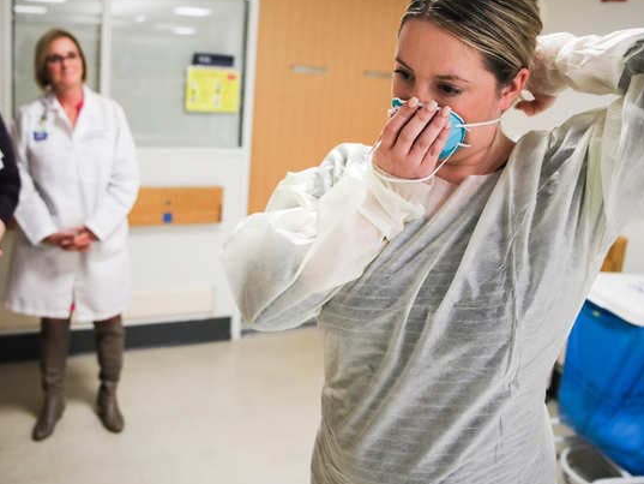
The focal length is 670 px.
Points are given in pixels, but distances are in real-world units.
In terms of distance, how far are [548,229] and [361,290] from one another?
31 cm

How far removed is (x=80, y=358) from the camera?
12.0 feet

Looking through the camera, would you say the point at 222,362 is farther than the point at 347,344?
Yes

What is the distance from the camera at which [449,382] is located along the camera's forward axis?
104 centimetres

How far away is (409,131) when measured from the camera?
93 cm

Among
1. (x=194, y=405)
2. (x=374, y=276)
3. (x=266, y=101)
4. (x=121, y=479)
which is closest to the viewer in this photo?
(x=374, y=276)

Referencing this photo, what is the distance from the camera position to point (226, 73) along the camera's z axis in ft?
12.3

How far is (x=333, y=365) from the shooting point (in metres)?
1.13

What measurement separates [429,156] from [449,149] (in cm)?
10

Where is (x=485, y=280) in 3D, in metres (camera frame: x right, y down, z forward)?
(0.25, 0.06, 1.03)

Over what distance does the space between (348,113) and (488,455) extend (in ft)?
11.2

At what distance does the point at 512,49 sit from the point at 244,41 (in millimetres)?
2955

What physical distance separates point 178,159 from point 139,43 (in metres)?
0.63

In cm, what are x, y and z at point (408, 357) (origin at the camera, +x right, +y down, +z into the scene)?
(13, 18, 104)

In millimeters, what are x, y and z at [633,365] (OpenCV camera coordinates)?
(1185, 470, 2489)

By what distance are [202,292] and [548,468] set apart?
290 centimetres

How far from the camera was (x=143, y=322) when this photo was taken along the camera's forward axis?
3.80 metres

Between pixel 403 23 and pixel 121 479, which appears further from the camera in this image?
pixel 121 479

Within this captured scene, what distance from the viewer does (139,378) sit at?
3494 millimetres

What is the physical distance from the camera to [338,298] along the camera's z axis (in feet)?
3.42

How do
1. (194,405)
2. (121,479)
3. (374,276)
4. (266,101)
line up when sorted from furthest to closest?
(266,101) > (194,405) > (121,479) > (374,276)

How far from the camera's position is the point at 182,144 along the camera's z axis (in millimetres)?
3742

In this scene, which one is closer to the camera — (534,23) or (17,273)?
(534,23)
